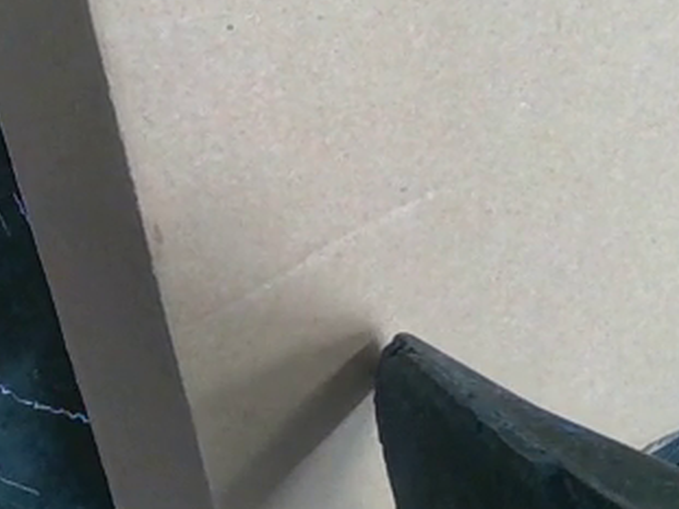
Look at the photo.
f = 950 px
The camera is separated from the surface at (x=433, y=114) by 5.8 inches.
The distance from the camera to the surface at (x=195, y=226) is 5.0 inches.
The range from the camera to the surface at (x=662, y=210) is 7.4 inches.
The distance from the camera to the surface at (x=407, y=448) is 5.4 inches.
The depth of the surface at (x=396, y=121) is 5.7 inches.
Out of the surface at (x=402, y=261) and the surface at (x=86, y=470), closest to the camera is the surface at (x=402, y=261).
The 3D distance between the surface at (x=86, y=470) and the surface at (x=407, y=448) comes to 3.7 inches.
